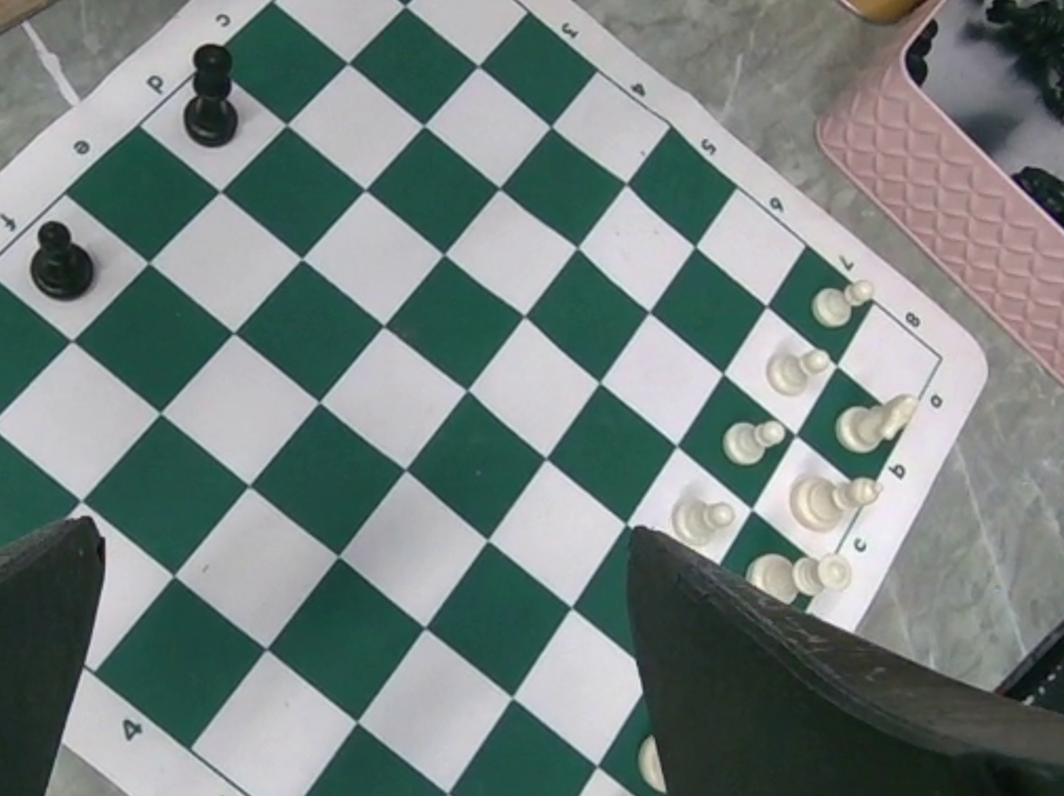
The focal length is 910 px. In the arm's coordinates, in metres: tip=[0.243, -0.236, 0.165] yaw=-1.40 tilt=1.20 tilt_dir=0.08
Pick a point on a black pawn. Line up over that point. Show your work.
Black pawn: at (211, 118)
Spot straight below the gripper: (265, 629)
Error right in the image ≈ -0.030 m
Error up in the image ≈ 0.171 m
Image right, in the arm's axes = (cos(yaw), sin(yaw)) = (cos(-1.40), sin(-1.40)) = (0.170, -0.985)
Image up, in the arm's axes = (-sin(yaw), cos(yaw)) = (0.985, 0.170)
Move = error right × image right + error up × image up = -0.030 × (0.170, -0.985) + 0.171 × (0.985, 0.170) = (0.163, 0.059) m
Goal = tip + move = (0.243, -0.236) + (0.163, 0.059) = (0.406, -0.177) m
Distance to move = √(0.163² + 0.059²) = 0.173 m
Lined up to begin with (within 0.02 m)? 0.173 ≥ 0.02, so no
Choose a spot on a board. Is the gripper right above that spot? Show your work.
Board: at (397, 371)
Spot straight below the gripper: (265, 629)
Error right in the image ≈ 0.040 m
Error up in the image ≈ 0.090 m
Image right, in the arm's axes = (cos(yaw), sin(yaw)) = (cos(-1.40), sin(-1.40)) = (0.170, -0.985)
Image up, in the arm's axes = (-sin(yaw), cos(yaw)) = (0.985, 0.170)
Move = error right × image right + error up × image up = 0.040 × (0.170, -0.985) + 0.090 × (0.985, 0.170) = (0.095, -0.024) m
Goal = tip + move = (0.243, -0.236) + (0.095, -0.024) = (0.338, -0.260) m
Distance to move = √(0.095² + (-0.024)²) = 0.098 m
Lined up (within 0.02 m)? 0.098 ≥ 0.02, so no
